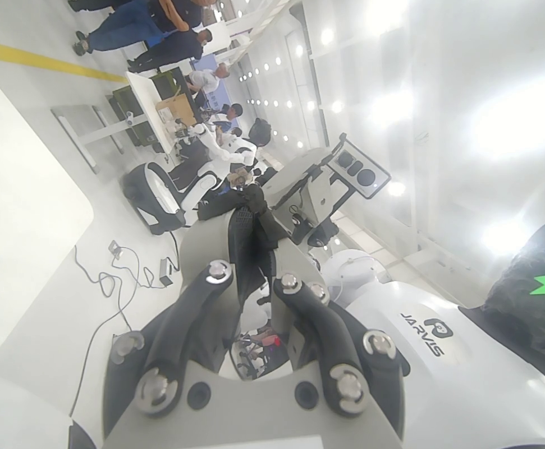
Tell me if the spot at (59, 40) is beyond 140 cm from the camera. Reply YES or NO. YES
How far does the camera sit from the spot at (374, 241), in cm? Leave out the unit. 568.1
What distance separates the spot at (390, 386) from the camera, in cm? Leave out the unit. 6.9
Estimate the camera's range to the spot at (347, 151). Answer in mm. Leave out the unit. 267
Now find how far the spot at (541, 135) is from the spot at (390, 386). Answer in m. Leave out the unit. 3.995
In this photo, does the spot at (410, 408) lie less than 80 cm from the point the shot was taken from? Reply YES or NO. YES
